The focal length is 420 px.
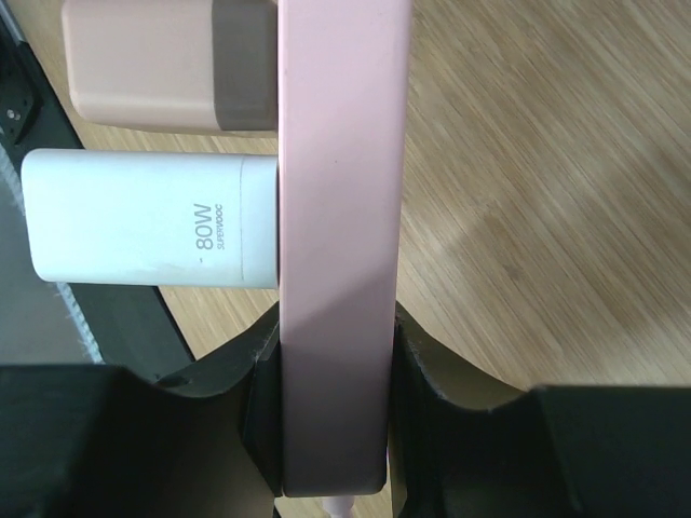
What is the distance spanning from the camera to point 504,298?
0.217 m

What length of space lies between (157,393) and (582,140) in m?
0.208

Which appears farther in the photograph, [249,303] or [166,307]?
[166,307]

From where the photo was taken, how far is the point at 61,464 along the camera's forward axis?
0.032 meters

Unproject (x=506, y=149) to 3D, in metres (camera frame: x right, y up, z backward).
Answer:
(0.079, 0.054, -0.208)

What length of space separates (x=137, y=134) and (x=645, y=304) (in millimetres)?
364

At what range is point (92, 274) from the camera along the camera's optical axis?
0.313 ft

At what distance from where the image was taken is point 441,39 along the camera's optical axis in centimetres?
21.7

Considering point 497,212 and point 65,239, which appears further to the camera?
point 497,212

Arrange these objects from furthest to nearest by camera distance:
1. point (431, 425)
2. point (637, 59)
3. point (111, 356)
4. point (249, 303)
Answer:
point (111, 356) > point (249, 303) > point (637, 59) > point (431, 425)

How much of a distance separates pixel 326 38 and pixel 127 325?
36.9cm

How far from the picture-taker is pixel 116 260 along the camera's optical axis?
3.70 inches

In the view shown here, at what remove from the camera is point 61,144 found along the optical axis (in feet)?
1.300

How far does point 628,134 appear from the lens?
0.183m

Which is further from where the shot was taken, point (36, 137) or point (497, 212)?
point (36, 137)

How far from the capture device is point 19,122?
1.362ft

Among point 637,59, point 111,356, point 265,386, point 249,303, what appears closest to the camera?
point 265,386

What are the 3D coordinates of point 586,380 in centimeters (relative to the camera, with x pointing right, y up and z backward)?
(11.6, -5.9, -20.3)

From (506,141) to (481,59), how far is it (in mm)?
43

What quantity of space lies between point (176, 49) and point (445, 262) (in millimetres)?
176

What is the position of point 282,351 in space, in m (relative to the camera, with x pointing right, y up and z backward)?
(-0.015, -0.022, -0.098)

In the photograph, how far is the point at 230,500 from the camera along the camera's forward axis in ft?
0.217

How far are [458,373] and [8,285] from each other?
0.579m
